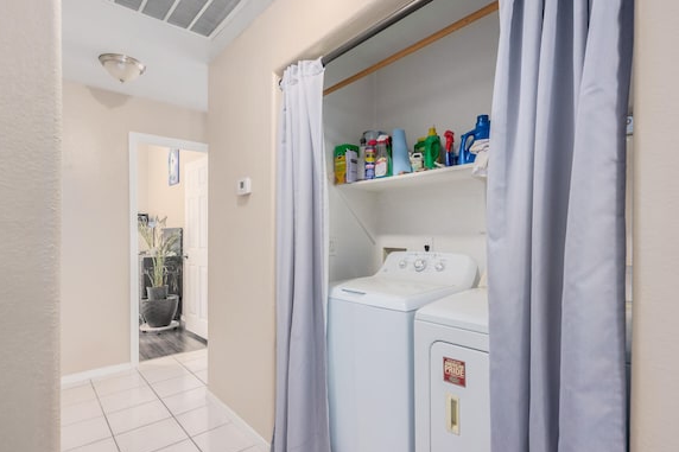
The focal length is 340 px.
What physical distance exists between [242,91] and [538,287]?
6.57 ft

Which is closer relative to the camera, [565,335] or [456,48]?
[565,335]

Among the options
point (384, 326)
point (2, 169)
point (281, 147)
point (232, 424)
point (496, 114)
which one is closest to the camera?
point (2, 169)

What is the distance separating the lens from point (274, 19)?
188cm

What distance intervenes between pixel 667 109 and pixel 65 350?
12.8ft

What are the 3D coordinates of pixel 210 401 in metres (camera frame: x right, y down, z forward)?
(-0.95, 1.31, 2.49)

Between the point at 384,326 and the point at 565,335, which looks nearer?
the point at 565,335

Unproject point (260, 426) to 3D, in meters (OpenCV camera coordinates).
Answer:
(-0.46, 1.18, 1.95)

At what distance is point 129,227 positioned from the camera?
320 centimetres

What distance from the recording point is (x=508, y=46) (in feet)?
3.23

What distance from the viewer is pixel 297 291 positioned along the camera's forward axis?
1651 millimetres

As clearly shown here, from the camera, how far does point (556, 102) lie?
90cm

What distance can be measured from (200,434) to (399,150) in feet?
7.00

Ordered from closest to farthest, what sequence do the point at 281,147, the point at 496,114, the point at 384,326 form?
the point at 496,114, the point at 384,326, the point at 281,147

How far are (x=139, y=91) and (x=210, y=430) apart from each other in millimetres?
2899

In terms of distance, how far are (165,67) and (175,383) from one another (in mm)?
2565

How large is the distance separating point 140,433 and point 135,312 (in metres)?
1.37

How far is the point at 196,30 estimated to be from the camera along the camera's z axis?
2.20 meters

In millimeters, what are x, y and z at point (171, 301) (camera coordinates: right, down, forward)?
(-2071, 944, 4188)

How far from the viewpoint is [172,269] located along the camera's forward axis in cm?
451

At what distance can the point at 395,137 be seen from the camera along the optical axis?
77.1 inches

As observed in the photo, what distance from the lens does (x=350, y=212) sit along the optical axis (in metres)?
2.20

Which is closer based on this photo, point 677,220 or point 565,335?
point 677,220
